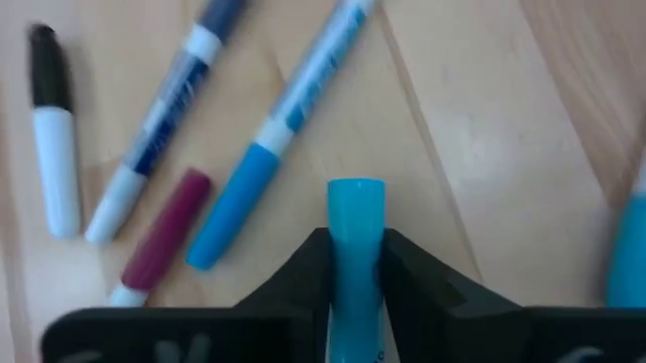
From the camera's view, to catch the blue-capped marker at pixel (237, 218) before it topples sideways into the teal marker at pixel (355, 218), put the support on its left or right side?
right
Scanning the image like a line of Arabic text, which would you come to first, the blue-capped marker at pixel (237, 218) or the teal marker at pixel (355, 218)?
the teal marker
